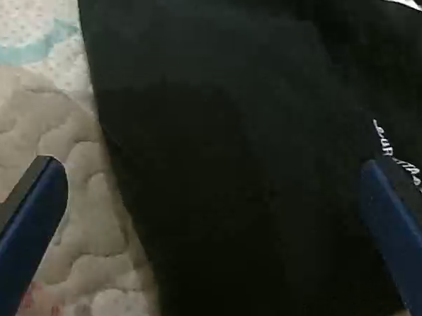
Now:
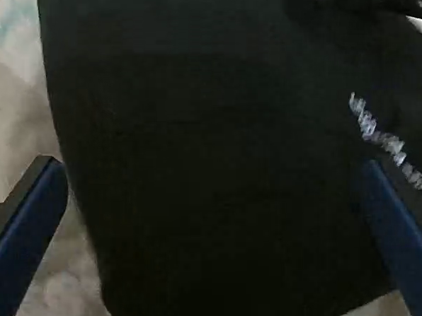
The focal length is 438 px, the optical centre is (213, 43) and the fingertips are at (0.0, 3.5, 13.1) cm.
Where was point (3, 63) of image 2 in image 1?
[48, 78]
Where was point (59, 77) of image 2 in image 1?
[105, 96]
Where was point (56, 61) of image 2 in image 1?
[101, 80]
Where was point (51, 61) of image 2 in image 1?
[97, 79]
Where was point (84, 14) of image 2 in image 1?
[127, 35]
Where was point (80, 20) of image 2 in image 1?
[123, 41]
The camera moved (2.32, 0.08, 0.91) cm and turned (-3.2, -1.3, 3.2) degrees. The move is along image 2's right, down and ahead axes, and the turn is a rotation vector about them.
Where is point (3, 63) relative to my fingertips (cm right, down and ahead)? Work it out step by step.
In image 1: (48, 78)
Lens distortion: too large to triangulate
Depth by eye ≈ 17.1 cm
Right of the camera ≈ -8.9 cm
Down from the camera ≈ 0.8 cm
From the fingertips = (right, down, depth) − fingertips = (-8.9, 0.8, 17.1) − (0.0, 3.5, 13.1) = (-8.9, -2.7, 4.0) cm
Between the fingers? no
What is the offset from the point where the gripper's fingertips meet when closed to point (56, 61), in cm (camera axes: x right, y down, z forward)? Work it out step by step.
In image 1: (101, 80)
Lens distortion: too large to triangulate
Depth by eye ≈ 16.2 cm
Right of the camera ≈ -6.1 cm
Down from the camera ≈ 0.7 cm
From the fingertips = (right, down, depth) − fingertips = (-6.1, 0.7, 16.2) − (0.0, 3.5, 13.1) = (-6.1, -2.8, 3.1) cm
Between the fingers? no
